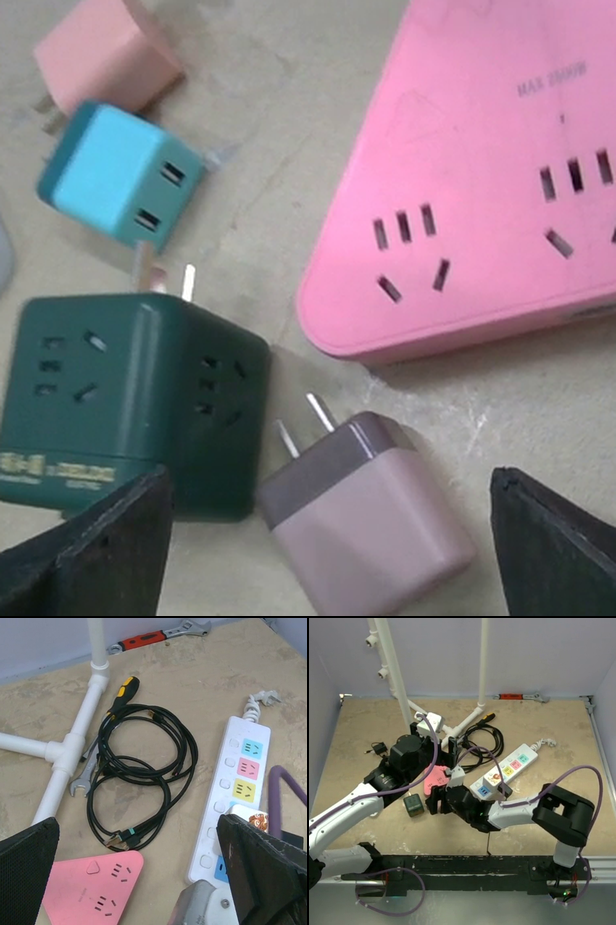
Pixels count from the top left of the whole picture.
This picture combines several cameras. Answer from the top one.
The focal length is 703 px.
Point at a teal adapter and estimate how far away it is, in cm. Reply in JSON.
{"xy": [123, 178], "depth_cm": 23.1}
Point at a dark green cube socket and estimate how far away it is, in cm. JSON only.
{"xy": [127, 401], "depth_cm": 16.9}
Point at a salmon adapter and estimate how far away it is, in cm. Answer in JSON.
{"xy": [109, 65], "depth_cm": 24.8}
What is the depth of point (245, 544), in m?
0.213
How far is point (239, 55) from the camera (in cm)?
25.6
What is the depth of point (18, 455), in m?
0.179
